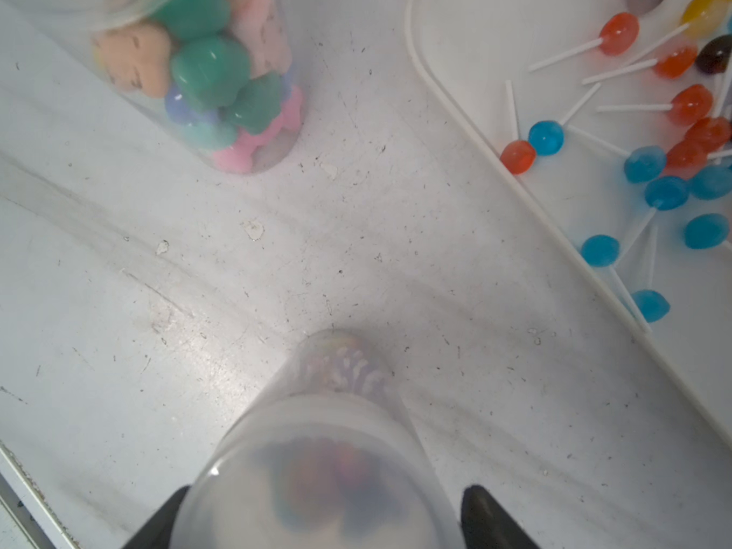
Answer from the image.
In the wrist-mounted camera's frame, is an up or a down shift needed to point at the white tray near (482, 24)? up
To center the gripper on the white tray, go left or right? right
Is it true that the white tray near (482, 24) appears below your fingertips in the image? no
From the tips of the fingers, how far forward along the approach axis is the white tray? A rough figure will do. about 142 mm
